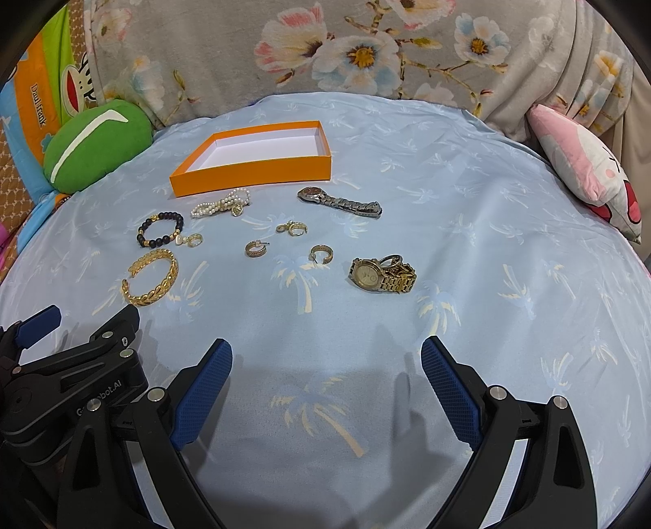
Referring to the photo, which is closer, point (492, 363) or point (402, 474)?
point (402, 474)

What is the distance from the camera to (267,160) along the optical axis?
0.27 m

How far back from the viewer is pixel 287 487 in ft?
0.28

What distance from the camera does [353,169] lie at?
319 millimetres

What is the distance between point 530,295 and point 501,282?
0.03 m

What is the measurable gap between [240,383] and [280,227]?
142 millimetres

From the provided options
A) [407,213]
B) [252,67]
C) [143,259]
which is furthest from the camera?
[252,67]

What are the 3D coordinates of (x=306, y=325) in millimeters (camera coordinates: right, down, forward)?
(-13, 32, 154)

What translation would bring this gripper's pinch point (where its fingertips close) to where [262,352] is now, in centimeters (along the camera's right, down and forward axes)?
(-3.9, 1.0, 1.1)

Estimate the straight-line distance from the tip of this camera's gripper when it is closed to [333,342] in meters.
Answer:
0.02

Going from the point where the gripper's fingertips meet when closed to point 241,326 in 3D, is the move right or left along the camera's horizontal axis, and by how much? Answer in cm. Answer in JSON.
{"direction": "left", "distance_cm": 5.6}

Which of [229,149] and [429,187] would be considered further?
[229,149]

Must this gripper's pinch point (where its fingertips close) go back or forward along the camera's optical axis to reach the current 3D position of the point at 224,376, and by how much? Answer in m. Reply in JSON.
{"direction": "back", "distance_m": 0.027}

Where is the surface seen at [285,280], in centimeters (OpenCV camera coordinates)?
(-3.0, 0.5, 18.1)

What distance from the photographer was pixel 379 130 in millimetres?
434

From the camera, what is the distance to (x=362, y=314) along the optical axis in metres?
0.16

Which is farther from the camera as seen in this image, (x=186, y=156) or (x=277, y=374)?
(x=186, y=156)

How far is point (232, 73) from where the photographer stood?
45.6cm

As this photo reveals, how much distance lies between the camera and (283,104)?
495mm

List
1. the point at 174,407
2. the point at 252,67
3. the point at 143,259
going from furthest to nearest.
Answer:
the point at 252,67 > the point at 143,259 > the point at 174,407

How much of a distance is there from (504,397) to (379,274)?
11.5cm

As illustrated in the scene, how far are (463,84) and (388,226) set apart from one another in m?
0.59

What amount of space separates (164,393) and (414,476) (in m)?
0.12

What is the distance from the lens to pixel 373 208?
233 millimetres

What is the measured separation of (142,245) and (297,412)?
0.22 meters

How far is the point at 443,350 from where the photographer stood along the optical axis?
0.10 m

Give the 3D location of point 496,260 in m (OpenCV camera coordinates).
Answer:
(0.155, -0.013, 0.193)
